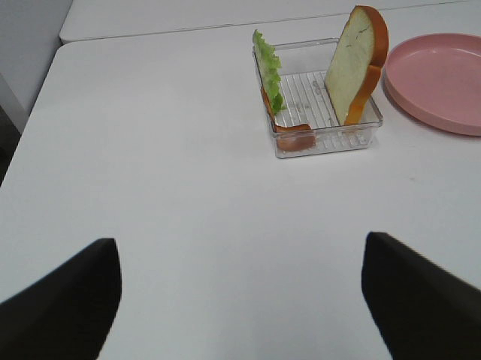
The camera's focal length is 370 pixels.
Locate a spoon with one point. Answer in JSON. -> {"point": null}
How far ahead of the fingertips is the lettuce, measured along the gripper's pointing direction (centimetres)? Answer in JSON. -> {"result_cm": 38.8}
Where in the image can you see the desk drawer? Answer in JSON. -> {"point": null}
